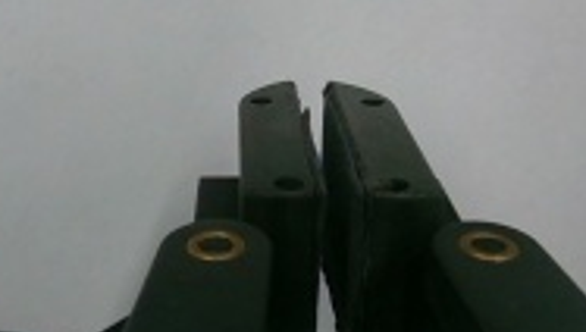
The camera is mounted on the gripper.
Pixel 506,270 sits 2.8 in from the camera.
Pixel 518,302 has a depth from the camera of 2.6 in.
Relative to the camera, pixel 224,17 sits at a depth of 5.5 in.
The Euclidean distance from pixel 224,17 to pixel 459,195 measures 2.3 in.
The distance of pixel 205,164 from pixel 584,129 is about 2.9 in.
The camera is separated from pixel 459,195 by 5.0 in.
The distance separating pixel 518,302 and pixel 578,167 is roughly 2.9 in.
